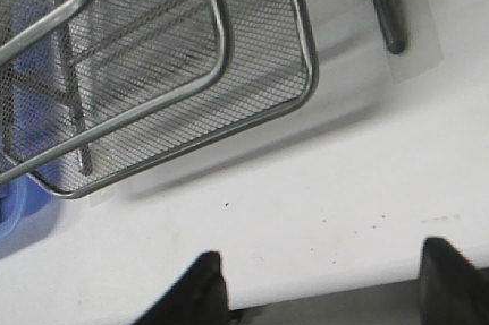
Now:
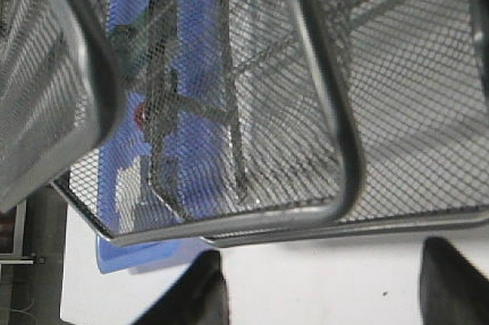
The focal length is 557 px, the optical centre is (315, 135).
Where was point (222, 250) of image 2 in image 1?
[65, 224]
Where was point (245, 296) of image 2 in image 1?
[93, 255]
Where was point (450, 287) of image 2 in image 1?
on the gripper
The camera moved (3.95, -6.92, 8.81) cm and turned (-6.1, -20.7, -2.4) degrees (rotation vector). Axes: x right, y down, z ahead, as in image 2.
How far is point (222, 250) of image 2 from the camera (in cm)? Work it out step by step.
Match in image 1: (65, 224)
Lens distortion: small
With the camera's turn undone = (65, 224) rotated by (6.1, 20.7, 2.4) degrees = (281, 153)
Disparity in y = 153 - 250 = -97 px
Pixels from centre = 153 - 135 = 18 px
Depth = (focal length · move down - pixels from centre · move ahead) / disparity = (557 · (-6.92) - 18 · 8.81) / (-97) = (-3854.44 - 158.58) / (-97) = -4013.02 / (-97) = 41.4 cm
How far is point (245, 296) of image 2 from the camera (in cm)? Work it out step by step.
Match in image 1: (93, 255)
Lens distortion: small
With the camera's turn undone = (93, 255) rotated by (6.1, 20.7, 2.4) degrees = (304, 183)
Disparity in y = 183 - 296 = -113 px
Pixels from centre = 183 - 135 = 48 px
Depth = (focal length · move down - pixels from centre · move ahead) / disparity = (557 · (-6.92) - 48 · 8.81) / (-113) = (-3854.44 - 422.88) / (-113) = -4277.32 / (-113) = 37.9 cm
